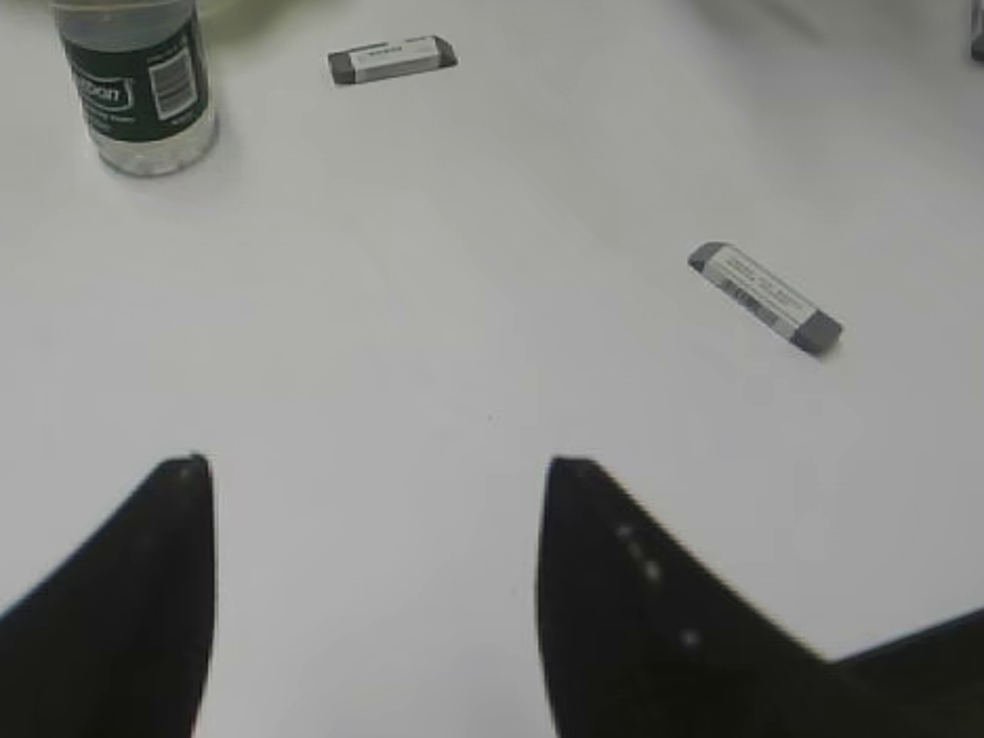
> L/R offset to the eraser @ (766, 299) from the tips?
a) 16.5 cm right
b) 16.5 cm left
a
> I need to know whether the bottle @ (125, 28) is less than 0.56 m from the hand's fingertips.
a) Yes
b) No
a
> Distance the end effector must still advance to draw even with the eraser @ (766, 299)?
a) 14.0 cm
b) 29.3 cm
b
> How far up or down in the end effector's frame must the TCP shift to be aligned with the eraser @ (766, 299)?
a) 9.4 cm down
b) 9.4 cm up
a
